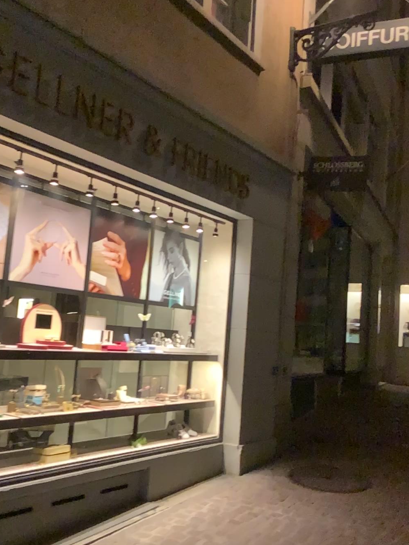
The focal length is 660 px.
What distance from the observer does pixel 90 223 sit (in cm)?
488

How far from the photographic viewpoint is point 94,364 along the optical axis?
4965 mm

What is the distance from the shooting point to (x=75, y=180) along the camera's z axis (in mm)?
4417

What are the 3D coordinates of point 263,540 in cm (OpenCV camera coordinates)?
(37, 168, 416)

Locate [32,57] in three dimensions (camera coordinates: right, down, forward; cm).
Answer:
(-95, -119, 356)

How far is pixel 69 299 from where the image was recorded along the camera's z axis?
473 cm

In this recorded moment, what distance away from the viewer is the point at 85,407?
4.60m

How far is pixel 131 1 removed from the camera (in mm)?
4385

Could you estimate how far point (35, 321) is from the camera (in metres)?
4.46

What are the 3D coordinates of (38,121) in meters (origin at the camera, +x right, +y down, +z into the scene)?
(-0.93, -0.85, 3.63)

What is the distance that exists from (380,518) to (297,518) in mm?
609

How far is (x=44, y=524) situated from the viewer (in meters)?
3.99

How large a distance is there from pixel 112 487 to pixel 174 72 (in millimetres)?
3038

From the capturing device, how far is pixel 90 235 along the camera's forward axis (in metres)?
4.87
